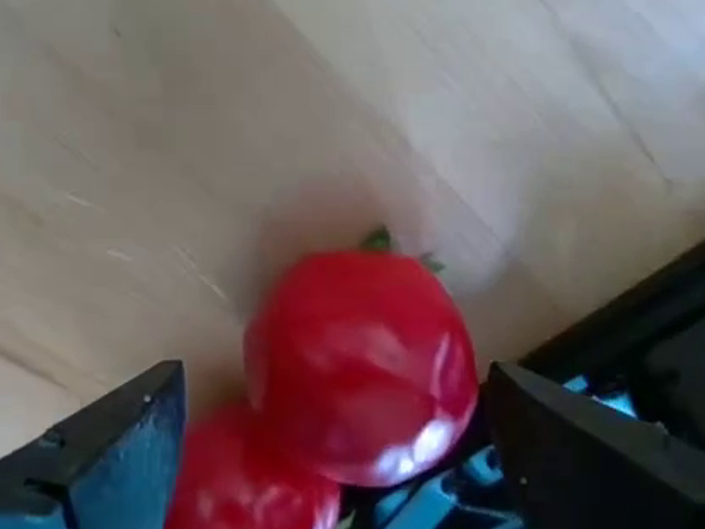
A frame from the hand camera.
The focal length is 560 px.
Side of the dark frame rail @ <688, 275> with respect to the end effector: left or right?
Right, as far as I can tell.
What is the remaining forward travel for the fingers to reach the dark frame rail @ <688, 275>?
Around 0.064 m to go.
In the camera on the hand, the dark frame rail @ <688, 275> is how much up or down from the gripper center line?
Roughly 0.001 m up.
